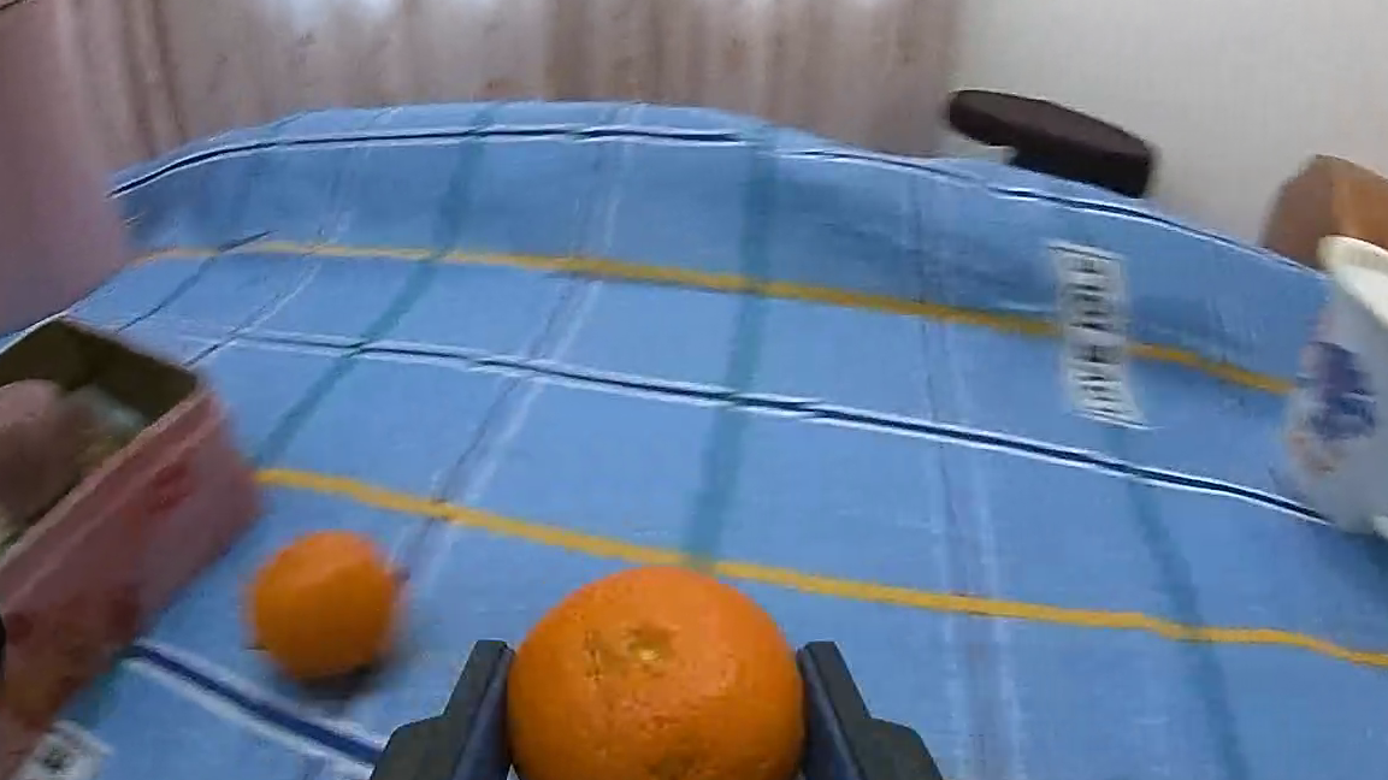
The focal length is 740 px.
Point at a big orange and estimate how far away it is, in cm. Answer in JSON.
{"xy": [657, 714], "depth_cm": 9.5}
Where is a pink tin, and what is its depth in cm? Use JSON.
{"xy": [149, 508], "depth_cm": 17.5}
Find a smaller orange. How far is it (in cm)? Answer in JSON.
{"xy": [322, 603], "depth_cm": 15.9}
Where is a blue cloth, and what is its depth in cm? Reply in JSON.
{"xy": [882, 411], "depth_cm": 25.6}
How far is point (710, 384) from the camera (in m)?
0.266
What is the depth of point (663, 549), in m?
0.206
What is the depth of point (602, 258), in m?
0.331
